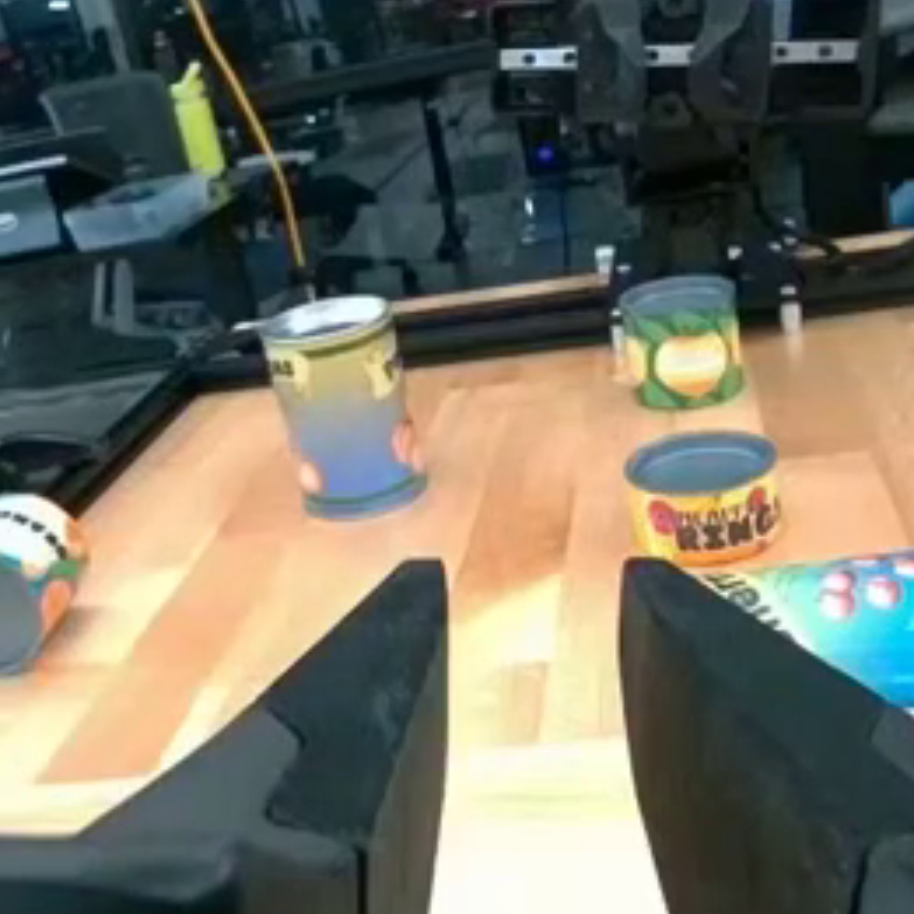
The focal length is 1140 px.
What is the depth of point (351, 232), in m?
3.700
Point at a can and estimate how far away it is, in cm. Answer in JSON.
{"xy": [330, 341], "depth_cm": 54.6}
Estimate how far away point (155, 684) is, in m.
0.466
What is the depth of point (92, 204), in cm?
207.3
